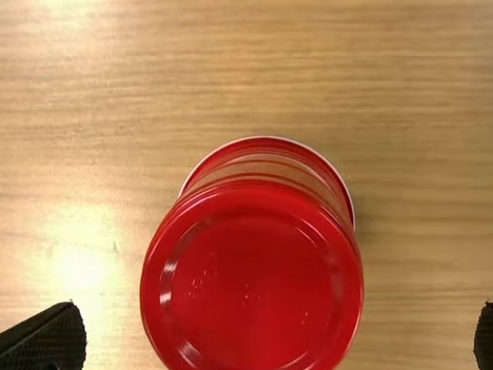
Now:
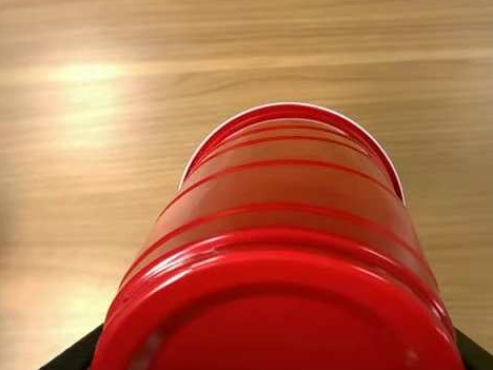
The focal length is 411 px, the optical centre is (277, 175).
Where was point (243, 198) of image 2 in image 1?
moved
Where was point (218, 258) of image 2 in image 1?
moved
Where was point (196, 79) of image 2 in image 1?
out of view
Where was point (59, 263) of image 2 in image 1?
out of view
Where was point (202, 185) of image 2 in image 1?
moved
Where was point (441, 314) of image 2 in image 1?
on the gripper
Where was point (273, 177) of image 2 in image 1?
moved
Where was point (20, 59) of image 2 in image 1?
out of view
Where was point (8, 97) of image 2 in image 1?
out of view
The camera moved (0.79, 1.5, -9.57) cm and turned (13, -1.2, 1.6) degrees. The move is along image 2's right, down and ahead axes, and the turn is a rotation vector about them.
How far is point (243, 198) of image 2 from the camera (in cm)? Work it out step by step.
In image 1: it moved, so can't triangulate
Depth by eye ≈ 7.2 cm
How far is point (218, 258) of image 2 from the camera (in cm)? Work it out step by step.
In image 1: it moved, so can't triangulate
Depth by eye ≈ 6.1 cm
